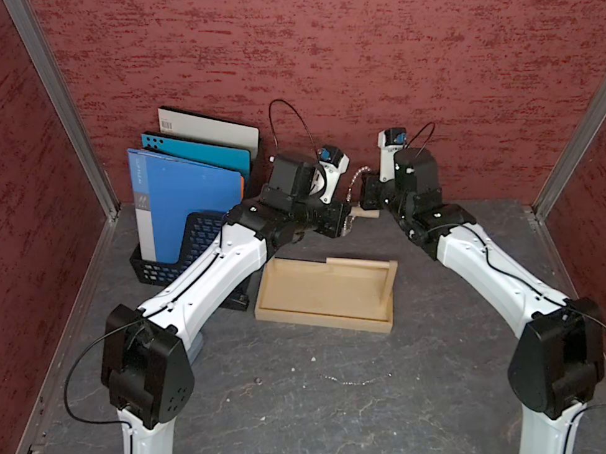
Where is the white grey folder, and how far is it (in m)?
(173, 122), 1.011 m
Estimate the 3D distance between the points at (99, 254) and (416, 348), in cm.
84.4
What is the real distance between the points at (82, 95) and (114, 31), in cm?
19.1
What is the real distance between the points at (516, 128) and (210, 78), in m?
0.722
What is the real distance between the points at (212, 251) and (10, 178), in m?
0.535
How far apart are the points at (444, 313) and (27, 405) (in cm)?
90.2
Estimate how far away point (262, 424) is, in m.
0.866
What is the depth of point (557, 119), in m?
1.061
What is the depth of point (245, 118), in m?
1.042
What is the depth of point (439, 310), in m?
1.032
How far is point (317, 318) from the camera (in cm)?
100.3
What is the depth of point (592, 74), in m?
0.978
